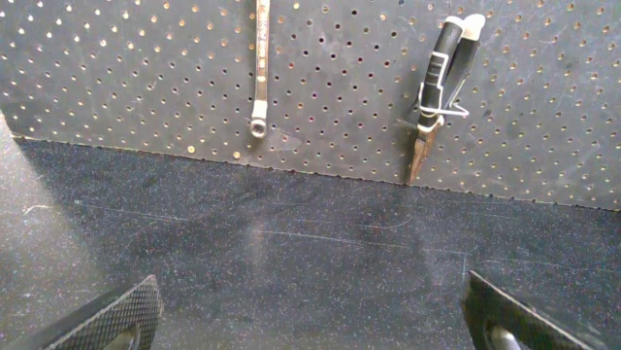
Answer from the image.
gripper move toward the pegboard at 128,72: left 19.2 cm; up 2.7 cm; forward 24.4 cm
